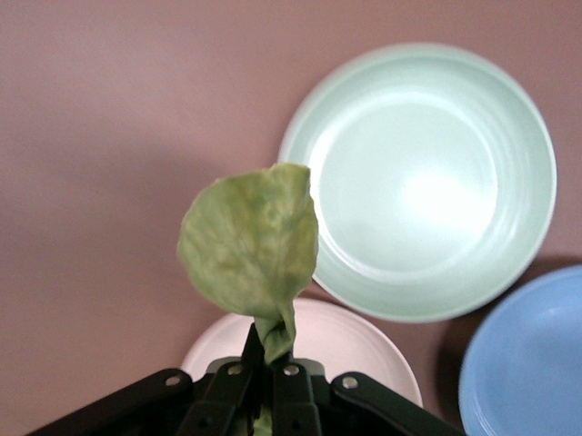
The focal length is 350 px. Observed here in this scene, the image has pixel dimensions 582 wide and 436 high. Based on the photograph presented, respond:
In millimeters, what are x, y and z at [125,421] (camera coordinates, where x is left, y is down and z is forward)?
(45, 53, 93)

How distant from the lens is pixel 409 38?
0.267 metres

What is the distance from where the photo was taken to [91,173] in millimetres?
295

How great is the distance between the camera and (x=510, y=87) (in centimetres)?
24.6

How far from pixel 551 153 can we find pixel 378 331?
179 mm

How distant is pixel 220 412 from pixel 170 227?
8.94 inches

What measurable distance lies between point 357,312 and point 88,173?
253mm

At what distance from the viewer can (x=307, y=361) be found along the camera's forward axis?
12.9 cm

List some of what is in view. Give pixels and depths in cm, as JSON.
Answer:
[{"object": "beige plate", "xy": [346, 341], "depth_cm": 28.5}, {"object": "mint-green plate", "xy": [418, 176], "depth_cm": 27.0}, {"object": "lettuce", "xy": [249, 249], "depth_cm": 13.2}]

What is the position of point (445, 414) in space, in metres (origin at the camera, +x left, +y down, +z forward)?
(-0.127, 0.163, 0.294)

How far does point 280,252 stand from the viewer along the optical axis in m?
0.132

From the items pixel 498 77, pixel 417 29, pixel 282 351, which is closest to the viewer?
pixel 282 351

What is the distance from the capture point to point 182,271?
0.298 meters

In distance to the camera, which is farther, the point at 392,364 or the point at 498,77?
the point at 392,364

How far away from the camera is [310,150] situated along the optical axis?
265 mm

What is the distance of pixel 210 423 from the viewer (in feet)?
0.281

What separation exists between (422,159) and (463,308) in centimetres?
11.6

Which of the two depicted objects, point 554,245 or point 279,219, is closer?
point 279,219
